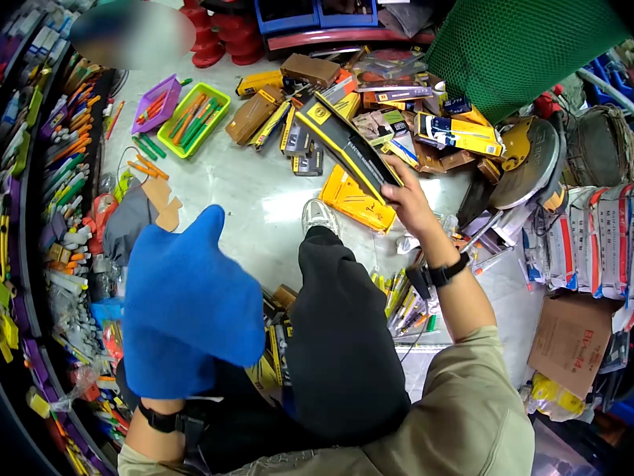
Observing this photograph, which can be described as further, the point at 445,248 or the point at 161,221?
the point at 161,221

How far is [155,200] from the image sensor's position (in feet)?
2.604

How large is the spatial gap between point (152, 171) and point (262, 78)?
0.571 meters

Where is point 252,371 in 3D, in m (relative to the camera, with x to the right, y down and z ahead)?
(-0.193, 0.403, 0.640)

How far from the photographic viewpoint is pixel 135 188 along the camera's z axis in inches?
30.97

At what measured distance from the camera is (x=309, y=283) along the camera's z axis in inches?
17.38

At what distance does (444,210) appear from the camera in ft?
2.772

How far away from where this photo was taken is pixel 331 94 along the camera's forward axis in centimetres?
68.6

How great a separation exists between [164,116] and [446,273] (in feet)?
3.366

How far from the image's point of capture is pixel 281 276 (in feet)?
2.575

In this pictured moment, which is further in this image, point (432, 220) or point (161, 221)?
point (161, 221)

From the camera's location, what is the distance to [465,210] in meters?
0.750

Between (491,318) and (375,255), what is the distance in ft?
1.599

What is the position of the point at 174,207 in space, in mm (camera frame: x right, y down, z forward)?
(-535, -113, 799)

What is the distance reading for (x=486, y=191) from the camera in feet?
2.307

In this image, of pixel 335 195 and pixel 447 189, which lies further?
pixel 447 189

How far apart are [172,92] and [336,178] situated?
0.739 metres

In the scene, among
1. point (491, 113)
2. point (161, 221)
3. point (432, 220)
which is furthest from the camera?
point (161, 221)

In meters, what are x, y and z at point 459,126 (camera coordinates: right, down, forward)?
(0.437, -0.340, 0.599)

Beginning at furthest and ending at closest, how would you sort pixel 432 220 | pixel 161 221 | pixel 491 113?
1. pixel 161 221
2. pixel 491 113
3. pixel 432 220

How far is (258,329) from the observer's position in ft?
0.987

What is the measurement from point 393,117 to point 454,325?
640 mm

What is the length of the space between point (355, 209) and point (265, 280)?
36.5 cm
